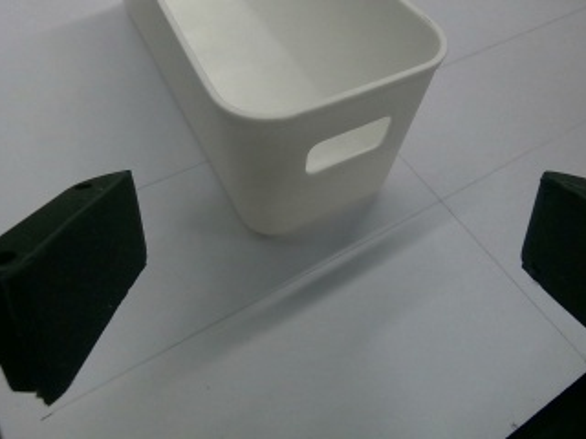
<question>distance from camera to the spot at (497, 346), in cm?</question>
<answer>18.6 cm.</answer>
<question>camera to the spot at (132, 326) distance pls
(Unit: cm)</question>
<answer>18.7 cm.</answer>
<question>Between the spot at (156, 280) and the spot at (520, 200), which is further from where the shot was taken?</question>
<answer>The spot at (520, 200).</answer>
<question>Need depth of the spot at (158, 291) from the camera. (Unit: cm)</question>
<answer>19.7 cm.</answer>
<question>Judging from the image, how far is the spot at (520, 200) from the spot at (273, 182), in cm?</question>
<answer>15.8 cm.</answer>
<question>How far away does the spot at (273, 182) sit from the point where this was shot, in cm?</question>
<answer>16.5 cm.</answer>
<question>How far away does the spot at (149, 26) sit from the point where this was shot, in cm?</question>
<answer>23.1 cm.</answer>
